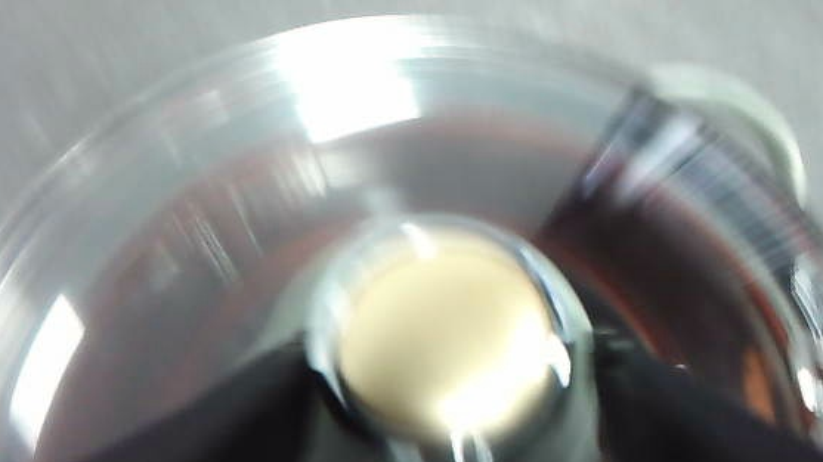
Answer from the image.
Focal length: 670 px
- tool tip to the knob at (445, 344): 10 millimeters
